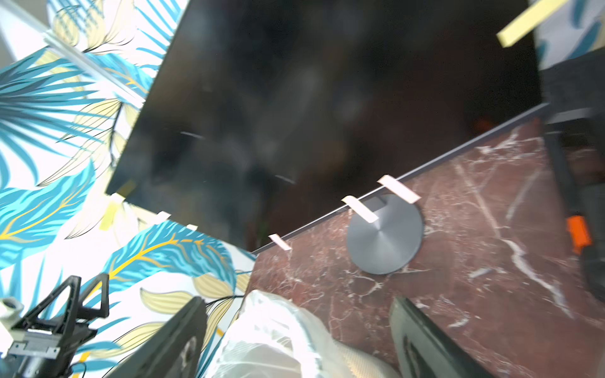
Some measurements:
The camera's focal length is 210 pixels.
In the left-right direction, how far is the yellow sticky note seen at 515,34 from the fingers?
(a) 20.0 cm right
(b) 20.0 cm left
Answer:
(a) 20.0 cm right
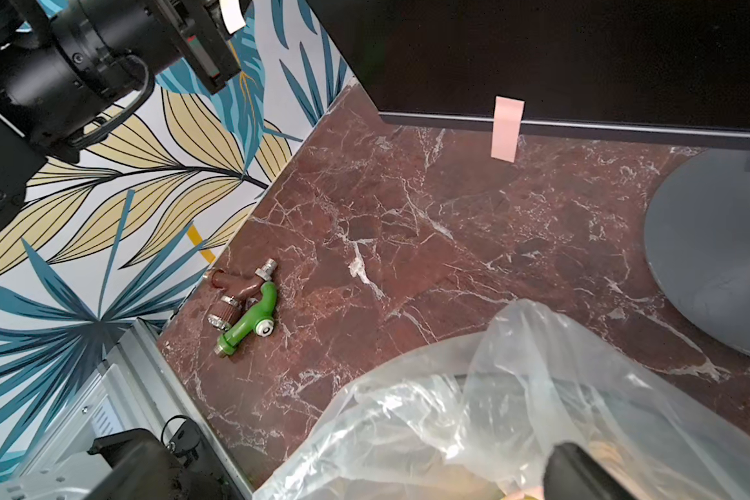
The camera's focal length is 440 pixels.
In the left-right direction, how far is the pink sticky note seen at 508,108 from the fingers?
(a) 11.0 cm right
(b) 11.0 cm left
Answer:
(a) 11.0 cm right
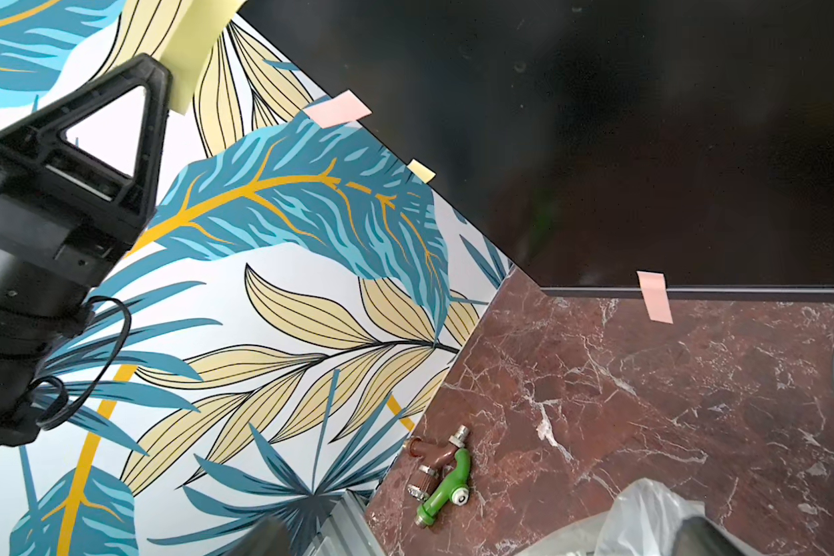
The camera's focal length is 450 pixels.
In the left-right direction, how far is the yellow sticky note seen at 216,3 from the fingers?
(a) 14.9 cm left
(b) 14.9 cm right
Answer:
(a) 14.9 cm left
